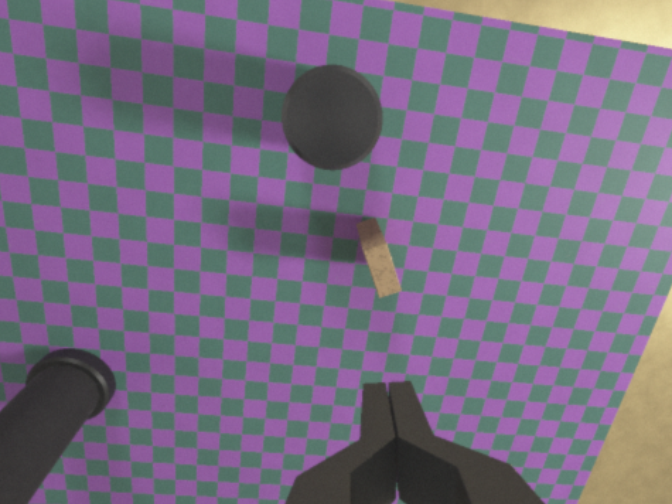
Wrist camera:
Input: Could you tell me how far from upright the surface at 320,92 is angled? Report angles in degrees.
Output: 90
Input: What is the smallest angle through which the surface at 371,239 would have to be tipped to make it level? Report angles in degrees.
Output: 89
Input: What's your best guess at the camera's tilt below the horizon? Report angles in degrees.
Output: 69
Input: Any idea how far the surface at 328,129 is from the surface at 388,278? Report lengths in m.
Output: 0.144
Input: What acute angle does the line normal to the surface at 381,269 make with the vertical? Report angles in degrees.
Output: 0
